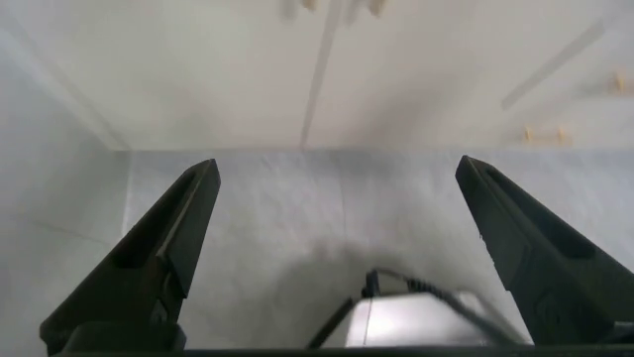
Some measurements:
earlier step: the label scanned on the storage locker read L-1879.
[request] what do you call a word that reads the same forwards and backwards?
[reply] a palindrome
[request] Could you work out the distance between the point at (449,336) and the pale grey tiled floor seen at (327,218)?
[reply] Around 0.401 meters.
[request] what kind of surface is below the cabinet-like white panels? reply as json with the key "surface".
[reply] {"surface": "grey floor"}
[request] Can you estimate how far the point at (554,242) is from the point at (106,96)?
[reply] Roughly 0.633 meters in a straight line.
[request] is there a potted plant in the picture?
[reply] no, there isn't
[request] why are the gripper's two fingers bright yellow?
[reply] they aren't yellow, the gripper's fingers are black.
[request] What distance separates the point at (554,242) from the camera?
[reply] I'd estimate 0.096 meters.
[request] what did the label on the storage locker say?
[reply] the storage locker's label said L-1879.
